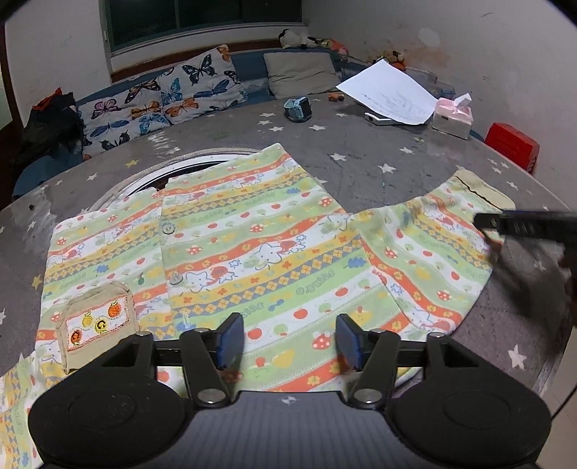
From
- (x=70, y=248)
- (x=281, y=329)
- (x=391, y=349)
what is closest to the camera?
(x=391, y=349)

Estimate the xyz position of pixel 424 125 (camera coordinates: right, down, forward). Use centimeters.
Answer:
(29.2, -27.7, 48.1)

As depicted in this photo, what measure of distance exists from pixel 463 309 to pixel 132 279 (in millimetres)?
279

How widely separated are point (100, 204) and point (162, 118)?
148.7 cm

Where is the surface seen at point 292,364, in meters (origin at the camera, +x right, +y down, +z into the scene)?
(0.001, 0.069, 0.158)

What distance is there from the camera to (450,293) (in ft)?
0.625

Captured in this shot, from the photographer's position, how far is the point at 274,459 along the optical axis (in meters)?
0.040

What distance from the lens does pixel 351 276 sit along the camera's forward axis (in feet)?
0.665

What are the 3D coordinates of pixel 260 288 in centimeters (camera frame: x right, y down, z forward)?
(-2.3, 2.7, 20.2)

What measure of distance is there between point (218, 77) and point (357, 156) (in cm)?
171.9

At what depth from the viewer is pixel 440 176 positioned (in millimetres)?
326

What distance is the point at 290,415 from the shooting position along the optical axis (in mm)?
54

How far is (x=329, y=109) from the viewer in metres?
0.518

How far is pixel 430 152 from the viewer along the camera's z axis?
38.3cm

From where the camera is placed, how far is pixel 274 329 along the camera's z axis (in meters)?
0.176

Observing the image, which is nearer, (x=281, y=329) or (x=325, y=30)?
(x=281, y=329)

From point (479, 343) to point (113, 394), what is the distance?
0.225 metres

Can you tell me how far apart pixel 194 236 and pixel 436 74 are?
6.933 feet

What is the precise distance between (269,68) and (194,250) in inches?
81.65

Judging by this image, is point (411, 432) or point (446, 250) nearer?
point (411, 432)

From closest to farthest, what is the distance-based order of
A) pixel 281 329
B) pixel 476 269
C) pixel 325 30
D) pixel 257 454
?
1. pixel 257 454
2. pixel 281 329
3. pixel 476 269
4. pixel 325 30

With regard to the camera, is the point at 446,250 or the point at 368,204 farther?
the point at 368,204

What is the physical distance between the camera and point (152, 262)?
225 mm
